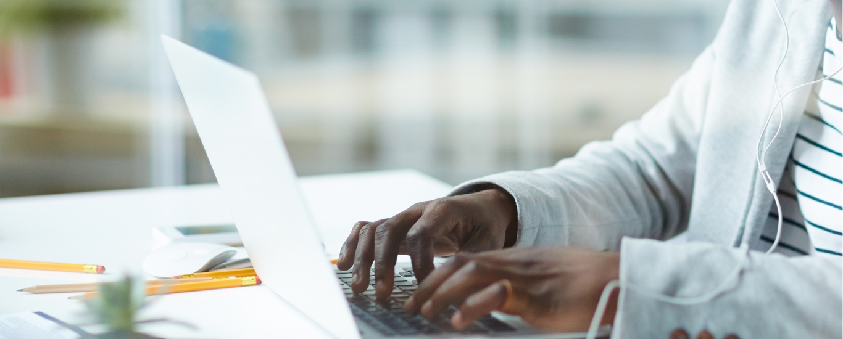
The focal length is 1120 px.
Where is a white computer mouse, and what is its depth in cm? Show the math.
Pixel: (186, 258)
Endpoints: (143, 265), (236, 251)
Span in the image = √((236 − 143)² + (265 − 251)²) = 94 px
True span ≈ 8.2 cm
Depth = focal length × true span / span in the image = 1120 × 8.2 / 94 = 97.7 cm
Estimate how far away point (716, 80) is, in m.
1.159
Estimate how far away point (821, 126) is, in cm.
102.7
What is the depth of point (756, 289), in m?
0.779
